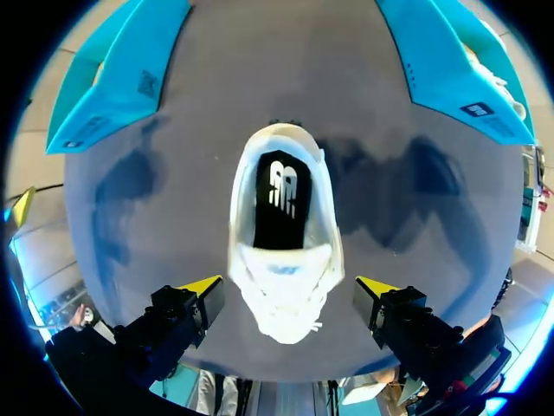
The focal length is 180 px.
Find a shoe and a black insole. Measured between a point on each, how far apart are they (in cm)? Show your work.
Shoe: pixel (286, 244), depth ≈ 20.8 cm
Black insole: pixel (283, 178), depth ≈ 18.8 cm
Difference across the image ≈ 7.3 cm
Depth difference = 20.8 - 18.8 = 2.0 cm
Distance = √(difference across the image² + depth difference²) = √(7.3² + 2.0²) = 7.6 cm
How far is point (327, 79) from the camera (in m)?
0.199
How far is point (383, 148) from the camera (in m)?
0.218
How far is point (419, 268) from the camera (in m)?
0.256
